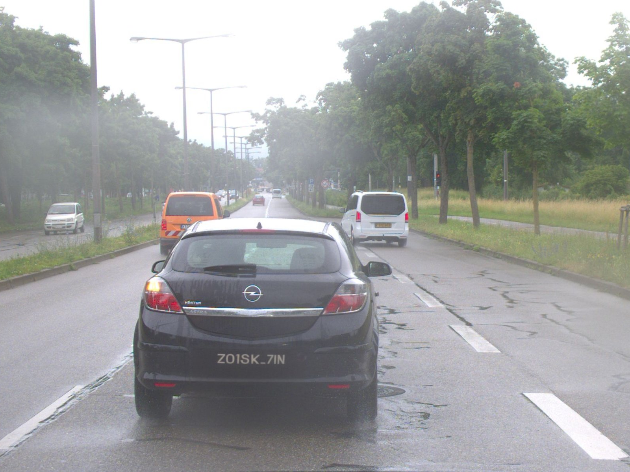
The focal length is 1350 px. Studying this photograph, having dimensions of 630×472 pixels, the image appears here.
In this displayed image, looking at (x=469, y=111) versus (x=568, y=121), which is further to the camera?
(x=469, y=111)

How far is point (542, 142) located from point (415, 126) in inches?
1398

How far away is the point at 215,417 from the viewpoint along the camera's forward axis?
8.28 m

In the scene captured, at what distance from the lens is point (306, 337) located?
8353 millimetres

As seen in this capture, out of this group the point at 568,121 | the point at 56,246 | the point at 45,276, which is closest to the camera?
the point at 45,276

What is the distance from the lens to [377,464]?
7853mm

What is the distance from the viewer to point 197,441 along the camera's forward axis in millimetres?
8430

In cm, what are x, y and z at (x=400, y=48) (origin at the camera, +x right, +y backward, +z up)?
(403, -6325, 877)

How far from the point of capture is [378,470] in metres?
7.84

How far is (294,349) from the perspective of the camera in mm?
8342

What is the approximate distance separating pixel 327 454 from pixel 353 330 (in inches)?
30.4

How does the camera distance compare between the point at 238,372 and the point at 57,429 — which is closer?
the point at 238,372

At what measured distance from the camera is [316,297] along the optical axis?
8404 mm

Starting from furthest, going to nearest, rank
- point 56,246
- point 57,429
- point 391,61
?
point 391,61 > point 56,246 > point 57,429

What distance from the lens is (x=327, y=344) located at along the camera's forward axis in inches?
333

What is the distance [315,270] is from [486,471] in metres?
1.61

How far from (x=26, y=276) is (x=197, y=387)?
53.8 feet

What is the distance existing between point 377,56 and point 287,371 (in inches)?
2327

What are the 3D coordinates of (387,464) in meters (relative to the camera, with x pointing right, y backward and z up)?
(0.42, -7.87, -1.33)

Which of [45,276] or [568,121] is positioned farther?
[568,121]

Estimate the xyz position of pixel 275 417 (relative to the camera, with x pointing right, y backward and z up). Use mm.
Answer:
(-245, -8284, -1107)

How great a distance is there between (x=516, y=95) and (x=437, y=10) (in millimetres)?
23855

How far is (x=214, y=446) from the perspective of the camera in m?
8.29
